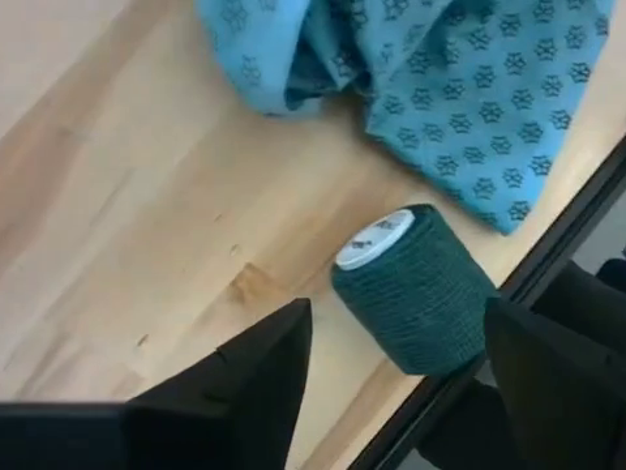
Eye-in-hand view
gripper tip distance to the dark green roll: 34 mm
